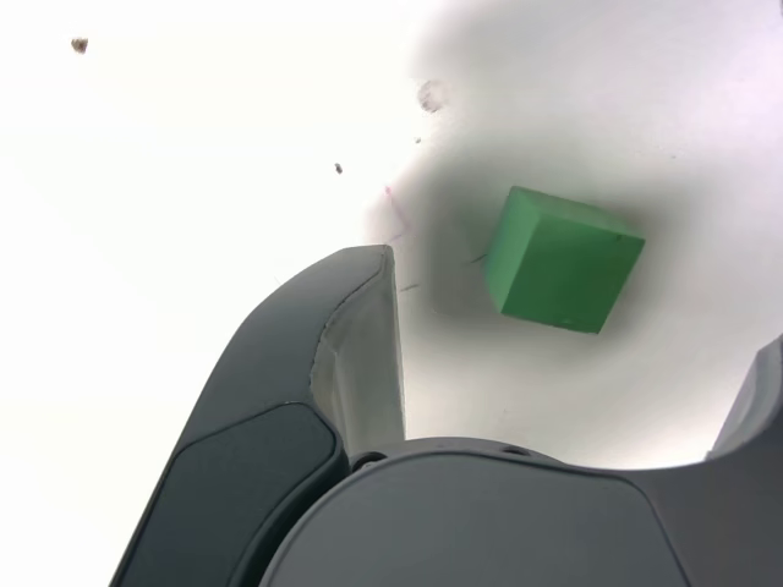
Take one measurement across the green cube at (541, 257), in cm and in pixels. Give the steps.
Actual size: about 5.1 cm
Edge pixels: (493, 238), (620, 288)
Size in the image = sqrt((620 - 493)^2 + (288 - 238)^2) = 136 px
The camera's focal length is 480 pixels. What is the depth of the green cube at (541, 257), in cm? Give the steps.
Distance = focal length * actual size / size in the image = 480 * 5.1 / 136 = 18.0 cm
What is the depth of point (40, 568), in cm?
29.8
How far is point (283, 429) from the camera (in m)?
0.07
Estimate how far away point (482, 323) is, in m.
0.22
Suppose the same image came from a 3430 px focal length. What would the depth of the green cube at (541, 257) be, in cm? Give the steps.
Distance = focal length * actual size / size in the image = 3430 * 5.1 / 136 = 128.6 cm
